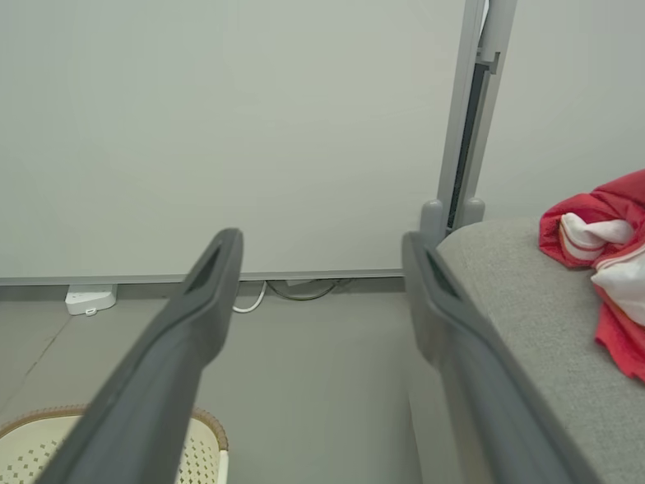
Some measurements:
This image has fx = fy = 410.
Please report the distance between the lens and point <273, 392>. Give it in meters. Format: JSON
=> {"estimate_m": 0.687}
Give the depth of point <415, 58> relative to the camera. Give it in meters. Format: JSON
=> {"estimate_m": 0.604}
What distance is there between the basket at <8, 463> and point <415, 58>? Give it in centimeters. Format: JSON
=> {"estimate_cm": 76.1}
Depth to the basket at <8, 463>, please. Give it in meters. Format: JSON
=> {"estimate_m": 0.469}
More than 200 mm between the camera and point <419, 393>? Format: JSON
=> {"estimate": true}
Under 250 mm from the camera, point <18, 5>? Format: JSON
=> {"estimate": false}
